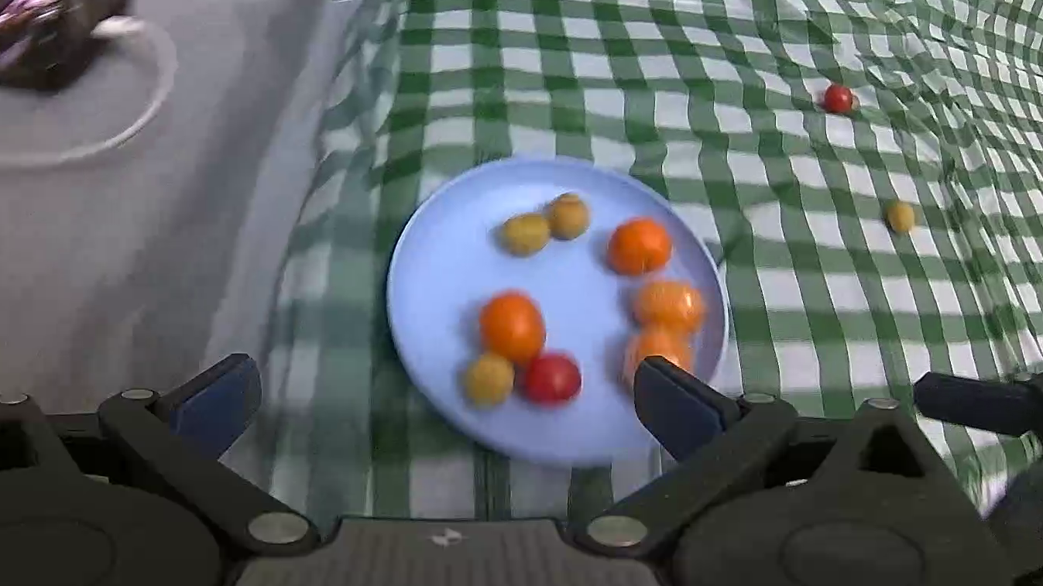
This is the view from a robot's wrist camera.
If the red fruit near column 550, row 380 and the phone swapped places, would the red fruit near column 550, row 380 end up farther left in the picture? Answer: yes
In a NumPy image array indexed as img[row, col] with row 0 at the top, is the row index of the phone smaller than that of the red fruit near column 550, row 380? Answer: yes
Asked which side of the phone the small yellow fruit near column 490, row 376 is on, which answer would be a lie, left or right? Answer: left
